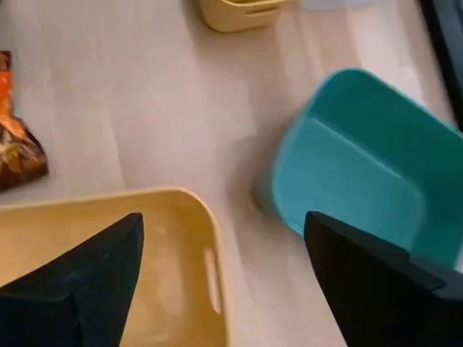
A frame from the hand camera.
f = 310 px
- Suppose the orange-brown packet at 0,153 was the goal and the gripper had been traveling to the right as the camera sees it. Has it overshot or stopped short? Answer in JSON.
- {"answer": "overshot"}
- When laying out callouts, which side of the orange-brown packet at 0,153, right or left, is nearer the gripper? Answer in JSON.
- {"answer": "right"}
